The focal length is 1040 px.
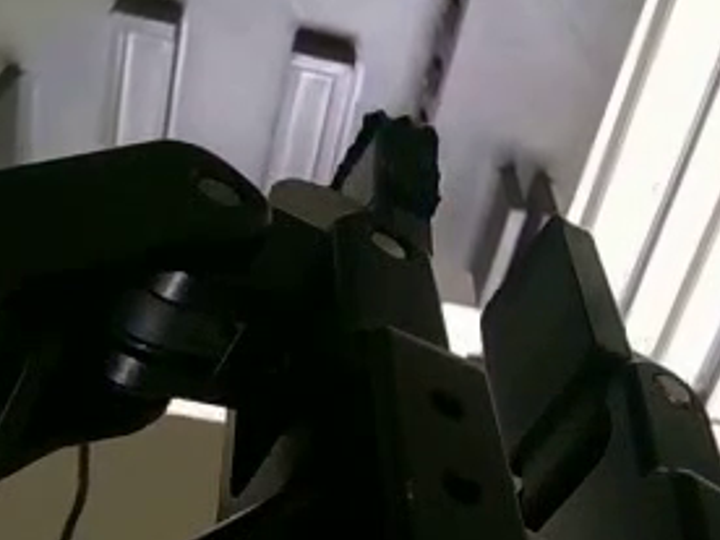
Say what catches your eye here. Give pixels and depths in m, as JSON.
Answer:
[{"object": "ram", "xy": [447, 6], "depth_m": 0.273}]

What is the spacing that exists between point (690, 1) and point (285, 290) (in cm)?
21.4

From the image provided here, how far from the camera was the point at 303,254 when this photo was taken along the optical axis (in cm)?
11.0

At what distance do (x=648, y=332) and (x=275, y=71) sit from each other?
150 mm

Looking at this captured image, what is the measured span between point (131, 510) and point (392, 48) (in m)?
0.198

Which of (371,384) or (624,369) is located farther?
(624,369)

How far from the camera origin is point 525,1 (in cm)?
27.3

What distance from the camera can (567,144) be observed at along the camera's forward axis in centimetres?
29.5

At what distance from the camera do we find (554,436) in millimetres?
119

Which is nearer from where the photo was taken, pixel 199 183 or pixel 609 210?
pixel 199 183

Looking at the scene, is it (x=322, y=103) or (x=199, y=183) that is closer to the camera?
(x=199, y=183)

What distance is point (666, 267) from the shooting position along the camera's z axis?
0.324 m

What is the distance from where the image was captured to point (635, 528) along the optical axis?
0.315ft

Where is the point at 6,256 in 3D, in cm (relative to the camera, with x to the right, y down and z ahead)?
(-2.9, -0.1, 8.6)

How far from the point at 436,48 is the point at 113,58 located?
8.6 cm

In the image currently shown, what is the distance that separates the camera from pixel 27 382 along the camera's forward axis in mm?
91

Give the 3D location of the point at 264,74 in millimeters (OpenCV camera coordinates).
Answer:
(-26, -53, 284)

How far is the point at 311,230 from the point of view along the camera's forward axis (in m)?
0.114
